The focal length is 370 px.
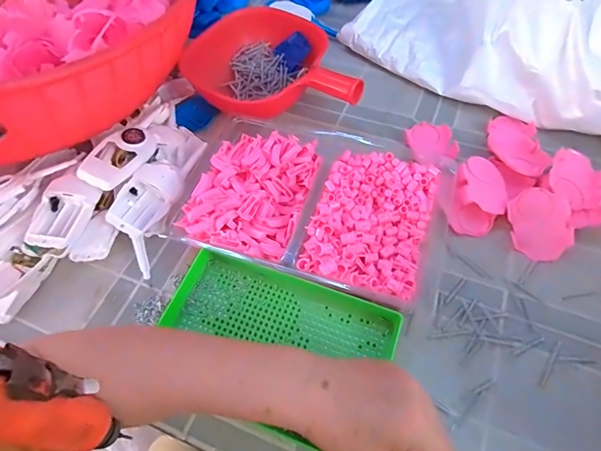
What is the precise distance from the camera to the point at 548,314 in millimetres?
420

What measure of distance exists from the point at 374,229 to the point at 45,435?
0.349 metres

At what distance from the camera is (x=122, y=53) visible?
395mm

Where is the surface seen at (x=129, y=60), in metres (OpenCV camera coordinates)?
(-0.189, -0.184, 0.414)

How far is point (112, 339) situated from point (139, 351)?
0.024 metres

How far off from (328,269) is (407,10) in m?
0.496

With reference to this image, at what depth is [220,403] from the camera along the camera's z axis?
289 mm

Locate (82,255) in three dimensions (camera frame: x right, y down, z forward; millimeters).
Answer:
(-274, 36, 487)

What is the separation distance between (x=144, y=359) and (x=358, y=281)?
220 mm

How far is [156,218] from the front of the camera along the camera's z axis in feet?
1.639

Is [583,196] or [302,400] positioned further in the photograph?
[583,196]

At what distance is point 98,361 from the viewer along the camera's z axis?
0.310 meters

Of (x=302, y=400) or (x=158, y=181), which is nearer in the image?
(x=302, y=400)

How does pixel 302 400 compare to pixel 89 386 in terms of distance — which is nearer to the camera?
pixel 89 386

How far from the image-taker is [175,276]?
48.2 cm

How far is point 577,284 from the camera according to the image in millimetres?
429

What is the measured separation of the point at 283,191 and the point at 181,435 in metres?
0.294

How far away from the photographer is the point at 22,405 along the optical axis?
200 mm

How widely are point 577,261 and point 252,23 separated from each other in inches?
23.87

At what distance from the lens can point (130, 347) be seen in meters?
0.319

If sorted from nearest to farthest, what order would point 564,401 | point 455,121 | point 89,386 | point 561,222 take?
point 89,386 < point 564,401 < point 561,222 < point 455,121

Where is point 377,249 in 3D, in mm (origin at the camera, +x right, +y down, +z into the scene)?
(94, 28, 453)

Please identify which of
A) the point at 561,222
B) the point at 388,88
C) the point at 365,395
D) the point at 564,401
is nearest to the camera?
the point at 365,395
